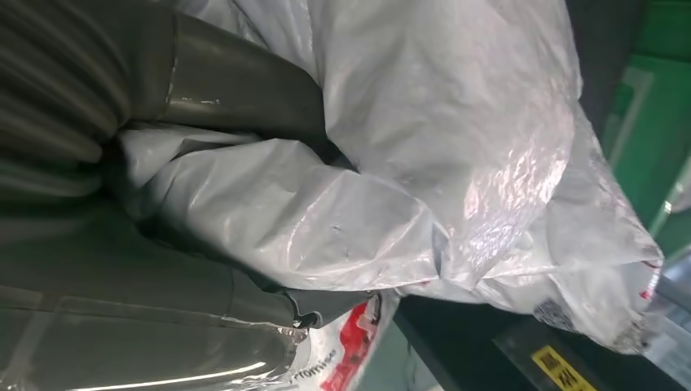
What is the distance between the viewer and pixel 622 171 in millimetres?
412

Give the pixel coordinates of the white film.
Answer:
[392,163]
